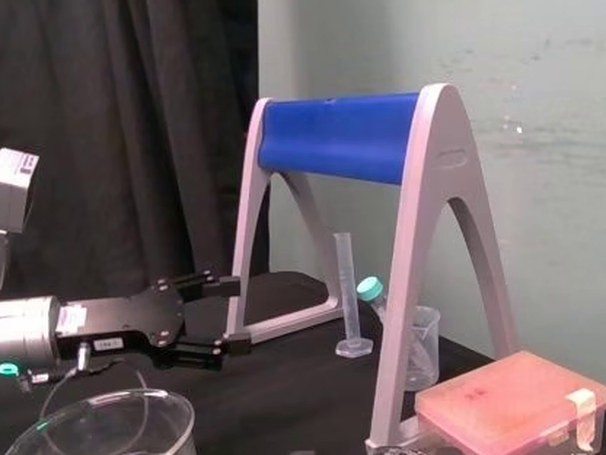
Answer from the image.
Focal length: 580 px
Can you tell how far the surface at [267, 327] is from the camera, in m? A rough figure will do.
0.68
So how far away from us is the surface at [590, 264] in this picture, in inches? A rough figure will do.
30
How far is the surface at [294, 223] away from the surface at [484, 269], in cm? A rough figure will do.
105
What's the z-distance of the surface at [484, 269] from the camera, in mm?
455
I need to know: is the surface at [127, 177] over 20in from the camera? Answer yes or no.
yes
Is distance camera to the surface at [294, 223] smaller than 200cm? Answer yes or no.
yes
